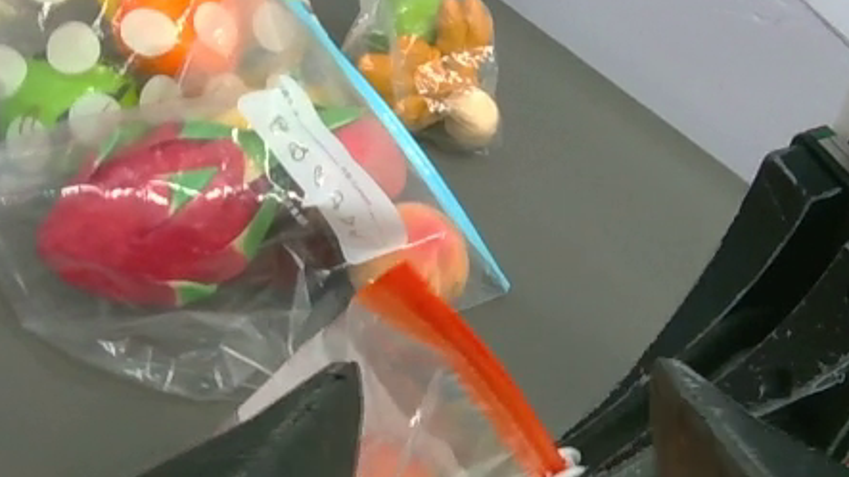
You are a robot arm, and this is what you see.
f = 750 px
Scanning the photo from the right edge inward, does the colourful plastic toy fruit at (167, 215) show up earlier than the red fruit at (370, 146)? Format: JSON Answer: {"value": "no"}
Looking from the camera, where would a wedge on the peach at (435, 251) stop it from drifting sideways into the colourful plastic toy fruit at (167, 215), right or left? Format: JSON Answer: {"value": "left"}
